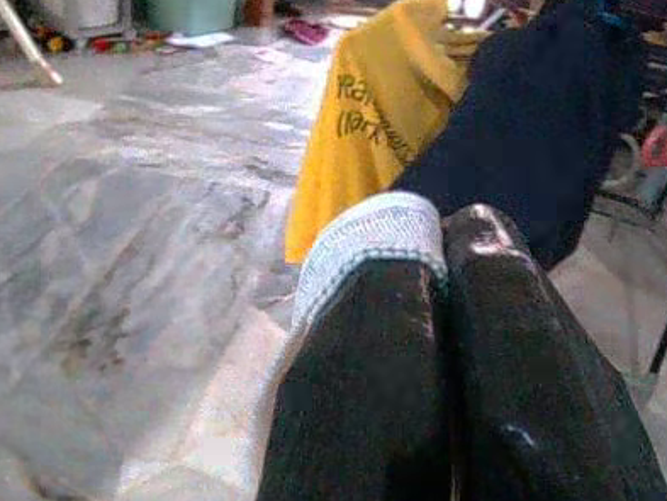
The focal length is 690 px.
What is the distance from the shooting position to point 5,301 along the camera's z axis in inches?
51.18

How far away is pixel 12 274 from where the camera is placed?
4.460 ft

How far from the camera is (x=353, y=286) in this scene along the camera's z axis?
0.239ft

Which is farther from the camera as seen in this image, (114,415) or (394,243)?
(114,415)

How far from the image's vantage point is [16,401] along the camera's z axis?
44.42 inches

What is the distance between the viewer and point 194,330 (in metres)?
1.291

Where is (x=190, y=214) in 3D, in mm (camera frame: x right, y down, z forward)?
(-324, -84, 1579)

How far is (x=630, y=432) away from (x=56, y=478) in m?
1.105

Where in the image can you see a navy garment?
(538, 112)

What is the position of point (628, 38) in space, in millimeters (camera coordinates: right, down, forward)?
(330, -237, 731)

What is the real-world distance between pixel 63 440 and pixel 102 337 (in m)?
0.222

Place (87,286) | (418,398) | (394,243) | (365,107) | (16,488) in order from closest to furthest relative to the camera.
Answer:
(418,398), (394,243), (365,107), (16,488), (87,286)

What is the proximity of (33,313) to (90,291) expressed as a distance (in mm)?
110

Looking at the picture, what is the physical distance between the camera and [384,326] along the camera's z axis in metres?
0.066

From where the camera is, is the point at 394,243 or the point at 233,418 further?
the point at 233,418

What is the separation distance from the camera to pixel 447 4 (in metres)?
0.748

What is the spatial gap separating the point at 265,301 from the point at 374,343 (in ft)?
4.339

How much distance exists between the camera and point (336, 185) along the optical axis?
79.5 centimetres
